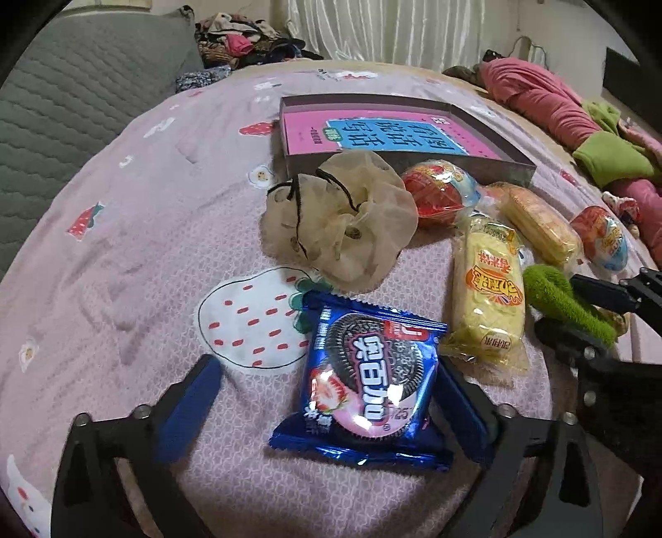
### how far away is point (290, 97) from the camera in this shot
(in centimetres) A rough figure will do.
32 centimetres.

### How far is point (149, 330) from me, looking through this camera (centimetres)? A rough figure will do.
12 centimetres, roughly.

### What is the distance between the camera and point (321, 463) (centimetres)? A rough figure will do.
It's about 8 centimetres away.

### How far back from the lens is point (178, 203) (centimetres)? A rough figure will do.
About 19 centimetres from the camera.

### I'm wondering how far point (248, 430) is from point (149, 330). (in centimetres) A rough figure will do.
The distance is about 8 centimetres.

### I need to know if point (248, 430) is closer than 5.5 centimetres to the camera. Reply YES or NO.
NO.

